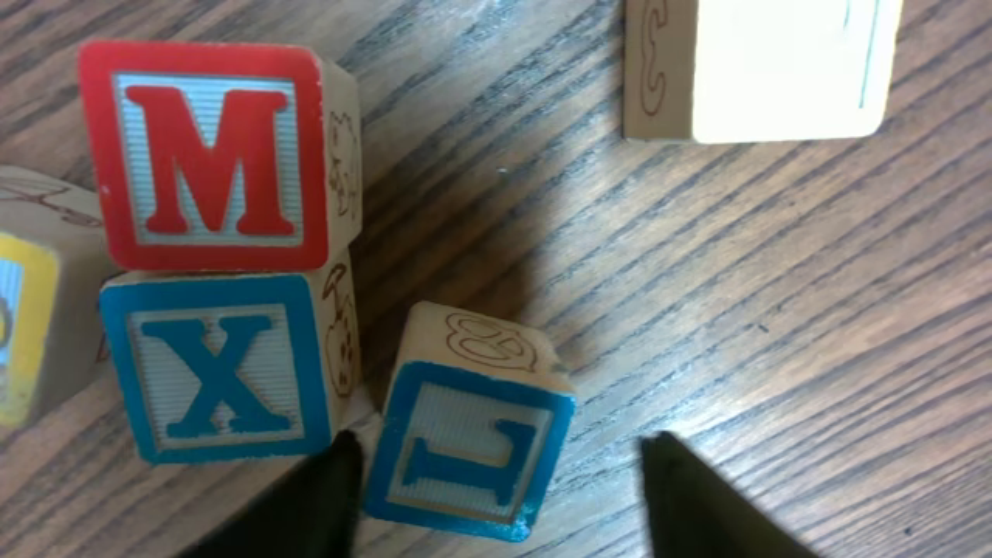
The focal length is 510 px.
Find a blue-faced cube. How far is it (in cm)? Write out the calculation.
Position in the image: (481, 405)
Endpoints: (387, 405), (560, 449)
Apparent size = √((560 − 387)² + (449 − 405)²) = 179 px
Physical size ≈ 2.8 cm
Distance from the camera = focal length × physical size ÷ apparent size = 510 × 2.8 ÷ 179 = 8.0 cm
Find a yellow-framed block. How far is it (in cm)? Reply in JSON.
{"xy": [25, 332], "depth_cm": 6.9}
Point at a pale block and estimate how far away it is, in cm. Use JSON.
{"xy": [763, 70], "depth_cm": 7.1}
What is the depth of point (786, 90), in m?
0.072
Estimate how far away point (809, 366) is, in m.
0.119
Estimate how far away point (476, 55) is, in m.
0.095
